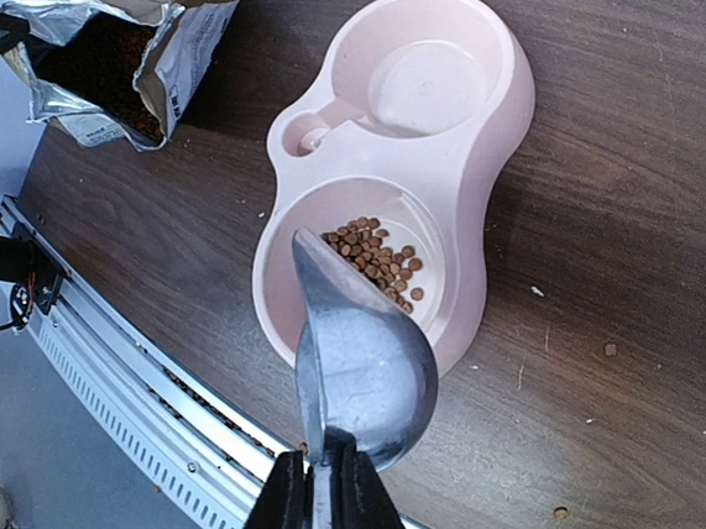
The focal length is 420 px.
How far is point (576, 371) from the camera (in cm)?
22.4
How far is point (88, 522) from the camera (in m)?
0.38
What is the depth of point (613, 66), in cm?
24.1
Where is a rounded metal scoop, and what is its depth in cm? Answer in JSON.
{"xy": [366, 367], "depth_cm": 9.6}
